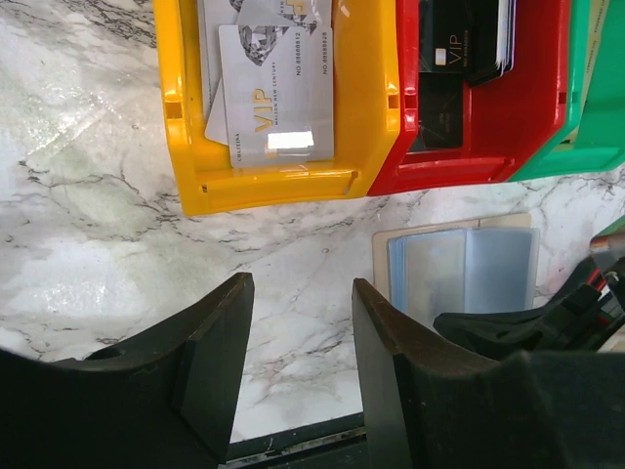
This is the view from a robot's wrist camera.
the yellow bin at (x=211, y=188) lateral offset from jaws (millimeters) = 53 left
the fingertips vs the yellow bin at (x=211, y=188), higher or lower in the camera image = lower
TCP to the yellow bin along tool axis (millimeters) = 80
